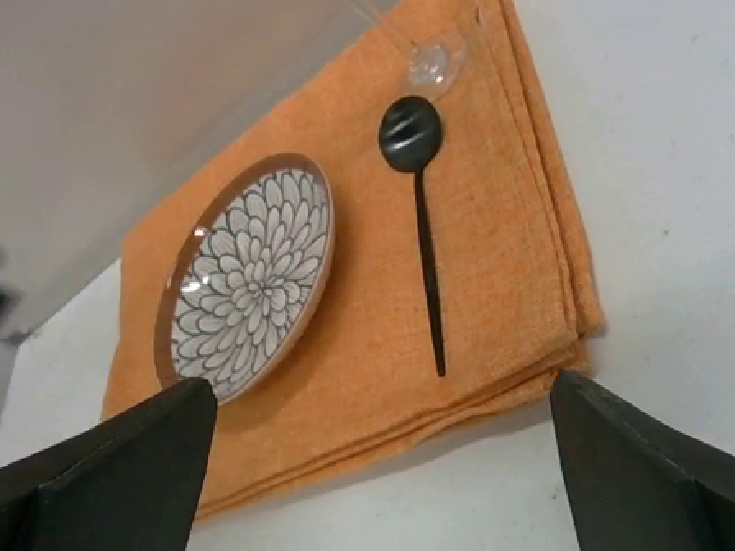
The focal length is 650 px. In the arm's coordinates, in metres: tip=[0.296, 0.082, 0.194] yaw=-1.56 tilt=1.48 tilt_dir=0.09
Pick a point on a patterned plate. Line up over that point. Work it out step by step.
Patterned plate: at (246, 284)
Spot straight below the gripper: (671, 530)
Gap right in the image ≈ -0.277 m
Gap up in the image ≈ 0.229 m
Image right, in the arm's axes = (cos(yaw), sin(yaw)) = (cos(-1.56), sin(-1.56)) = (0.011, -1.000)
Image up, in the arm's axes = (-sin(yaw), cos(yaw)) = (1.000, 0.011)
Move = gap right * image right + gap up * image up = -0.277 * (0.011, -1.000) + 0.229 * (1.000, 0.011) = (0.226, 0.280) m
Target = tip + move = (0.296, 0.082) + (0.226, 0.280) = (0.522, 0.362) m
Distance to move = sqrt(0.226^2 + 0.280^2) = 0.360 m
Already lined up (within 0.02 m)? 0.360 >= 0.02, so no
